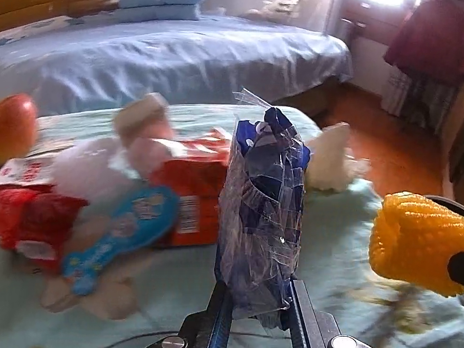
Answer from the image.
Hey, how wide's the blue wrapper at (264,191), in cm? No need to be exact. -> about 3 centimetres
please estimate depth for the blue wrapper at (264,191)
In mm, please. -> about 113 millimetres
